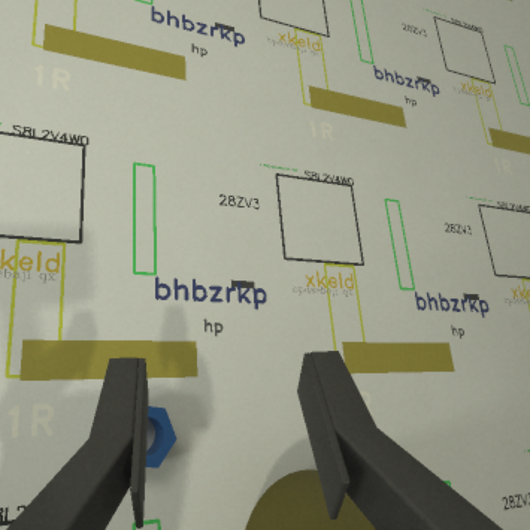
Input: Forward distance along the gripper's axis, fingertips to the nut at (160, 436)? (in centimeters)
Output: About 5.7 cm, forward only.
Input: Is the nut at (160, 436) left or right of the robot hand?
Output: I'd say left.
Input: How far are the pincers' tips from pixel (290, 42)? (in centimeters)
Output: I estimate 30.3 cm.
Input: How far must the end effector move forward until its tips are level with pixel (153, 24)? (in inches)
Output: Roughly 10.2 in.
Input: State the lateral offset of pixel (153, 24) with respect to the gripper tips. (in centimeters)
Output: Best guess: 2.3 cm left.
